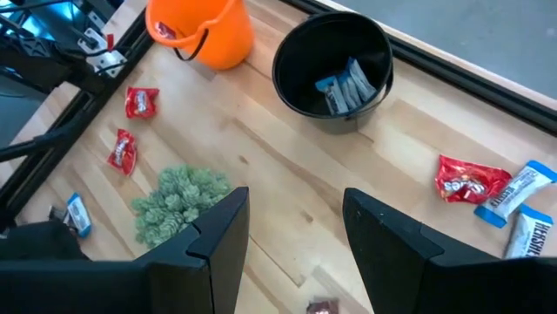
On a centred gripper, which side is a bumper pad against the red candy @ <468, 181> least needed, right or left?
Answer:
Left
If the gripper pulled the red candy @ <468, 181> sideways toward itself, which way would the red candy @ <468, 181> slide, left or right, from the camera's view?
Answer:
Left
